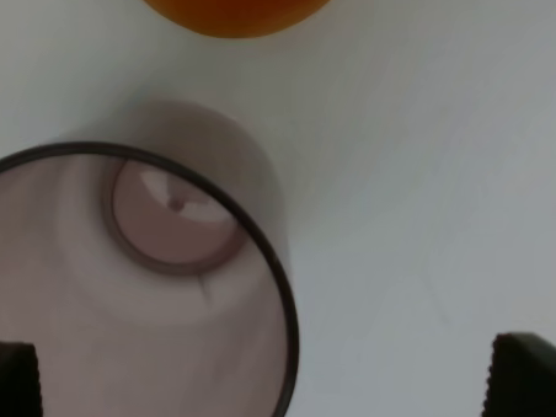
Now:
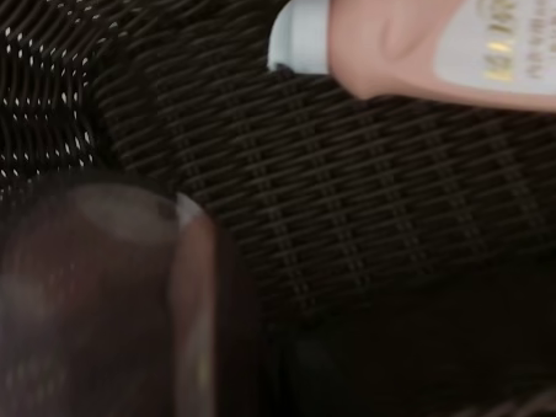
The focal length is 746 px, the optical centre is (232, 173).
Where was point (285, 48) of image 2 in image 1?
out of view
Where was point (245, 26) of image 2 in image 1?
out of view
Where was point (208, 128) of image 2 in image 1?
out of view
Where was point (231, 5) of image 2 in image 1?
out of view
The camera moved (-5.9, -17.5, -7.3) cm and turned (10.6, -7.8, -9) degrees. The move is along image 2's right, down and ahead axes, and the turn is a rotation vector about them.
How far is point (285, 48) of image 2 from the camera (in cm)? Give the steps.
In image 1: out of view, so can't triangulate
Estimated depth ≈ 28.7 cm
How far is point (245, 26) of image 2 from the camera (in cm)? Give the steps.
In image 1: out of view, so can't triangulate
Estimated depth ≈ 32.0 cm
